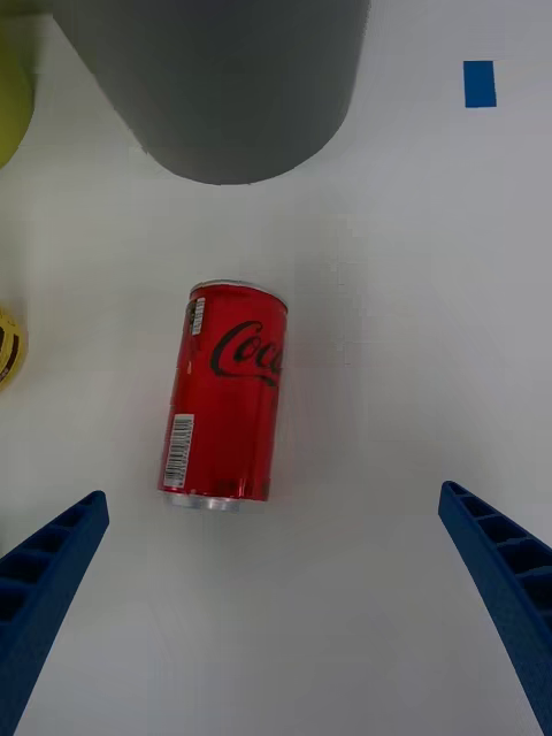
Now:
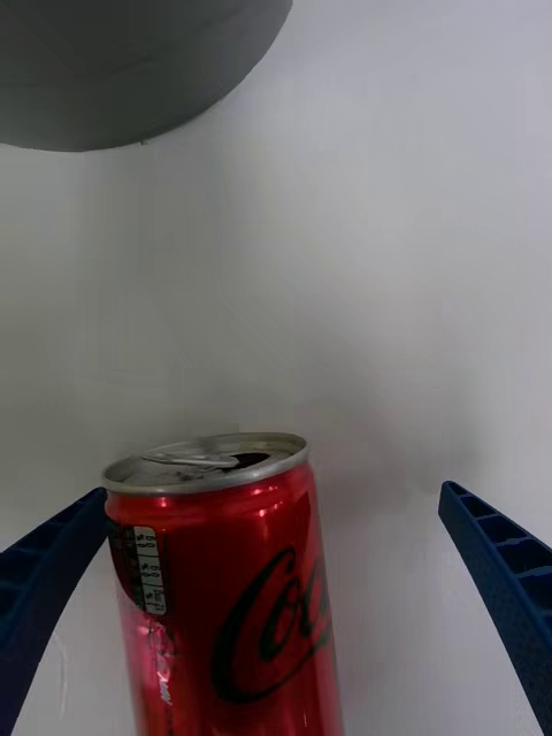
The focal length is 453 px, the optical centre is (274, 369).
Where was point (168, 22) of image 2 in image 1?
[261, 128]
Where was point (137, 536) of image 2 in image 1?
[197, 302]
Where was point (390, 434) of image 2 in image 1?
[344, 337]
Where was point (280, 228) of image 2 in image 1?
[305, 228]
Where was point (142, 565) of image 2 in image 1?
[196, 313]
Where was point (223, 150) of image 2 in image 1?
[285, 191]
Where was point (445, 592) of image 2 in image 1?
[363, 438]
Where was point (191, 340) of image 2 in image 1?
[248, 273]
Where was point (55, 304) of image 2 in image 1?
[190, 248]
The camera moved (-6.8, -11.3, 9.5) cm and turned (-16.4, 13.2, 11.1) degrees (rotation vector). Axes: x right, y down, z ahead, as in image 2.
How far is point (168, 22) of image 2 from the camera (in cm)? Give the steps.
Same point in image 1: (261, 128)
Lens distortion: small
With the camera's turn undone = (261, 128) rotated by (16.4, -13.2, -11.1) degrees = (61, -74)
Parallax in x = 61 - 168 = -107 px
Pixels from centre = 61 - 274 = -213 px
Depth = (focal length * move right - pixels from centre * move ahead) / parallax = (453 * (-6.8) - (-213) * 9.5) / (-107) = (-3080.4 - (-2023.5)) / (-107) = -1056.9 / (-107) = 9.9 cm
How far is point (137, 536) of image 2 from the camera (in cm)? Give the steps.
Same point in image 1: (197, 302)
Lens distortion: small
With the camera's turn undone = (197, 302) rotated by (16.4, -13.2, -11.1) degrees = (43, 180)
Parallax in y = 180 - 536 = -356 px
Pixels from centre = 180 - 369 = -189 px
Depth = (focal length * move down - pixels from centre * move ahead) / parallax = (453 * (-11.3) - (-189) * 9.5) / (-356) = (-5118.9 - (-1795.5)) / (-356) = -3323.4 / (-356) = 9.3 cm
